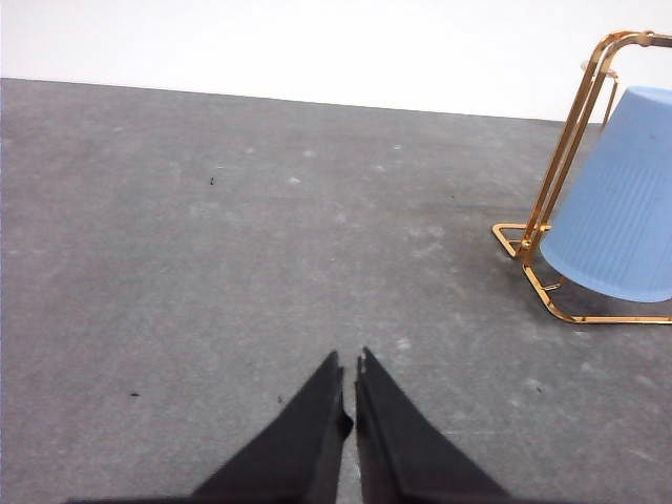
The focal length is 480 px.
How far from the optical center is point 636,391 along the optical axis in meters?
0.282

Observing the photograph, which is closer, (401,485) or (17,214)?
(401,485)

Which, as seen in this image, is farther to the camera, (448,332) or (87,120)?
(87,120)

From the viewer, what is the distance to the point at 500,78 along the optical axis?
702 mm

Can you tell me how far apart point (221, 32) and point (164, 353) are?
516mm

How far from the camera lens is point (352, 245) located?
0.382m

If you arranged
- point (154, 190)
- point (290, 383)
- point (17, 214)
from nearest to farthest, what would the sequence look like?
point (290, 383)
point (17, 214)
point (154, 190)

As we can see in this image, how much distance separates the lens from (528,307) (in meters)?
0.339

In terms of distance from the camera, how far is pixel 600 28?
2.210 feet

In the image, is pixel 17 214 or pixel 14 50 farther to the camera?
pixel 14 50

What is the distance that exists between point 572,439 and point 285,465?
223mm

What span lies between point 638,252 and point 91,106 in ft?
1.942

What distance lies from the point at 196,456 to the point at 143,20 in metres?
0.600

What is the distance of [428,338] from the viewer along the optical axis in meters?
0.300

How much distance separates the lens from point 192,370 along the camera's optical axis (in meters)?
0.258

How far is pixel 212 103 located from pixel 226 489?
639 millimetres

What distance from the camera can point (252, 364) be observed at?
26.6 cm

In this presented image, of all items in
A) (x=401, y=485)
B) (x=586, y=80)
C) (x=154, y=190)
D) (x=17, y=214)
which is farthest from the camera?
(x=154, y=190)

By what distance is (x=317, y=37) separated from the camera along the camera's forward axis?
65.3 centimetres

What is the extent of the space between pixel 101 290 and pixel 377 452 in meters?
0.276

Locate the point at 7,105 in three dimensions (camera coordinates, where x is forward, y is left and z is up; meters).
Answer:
(0.556, 0.398, 0.170)

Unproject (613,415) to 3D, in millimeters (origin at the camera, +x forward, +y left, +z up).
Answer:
(265, -146, -91)

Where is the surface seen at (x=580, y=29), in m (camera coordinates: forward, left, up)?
(0.673, -0.323, 0.311)
